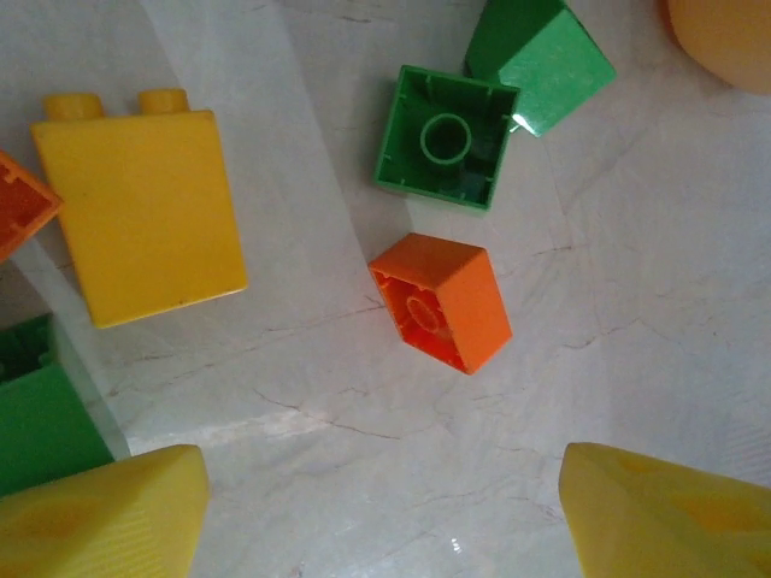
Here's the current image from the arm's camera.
In standard image pixel coordinates, would the check x(the yellow lego at pixel (140, 180)) > x(the green brick at pixel (451, 123)) pass? Format: JSON
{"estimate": "no"}
If a sheet were pulled sideways across the picture so it covered the yellow lego at pixel (140, 180) before the green brick at pixel (451, 123), which side would it come from, right or left? Format: JSON
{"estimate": "left"}
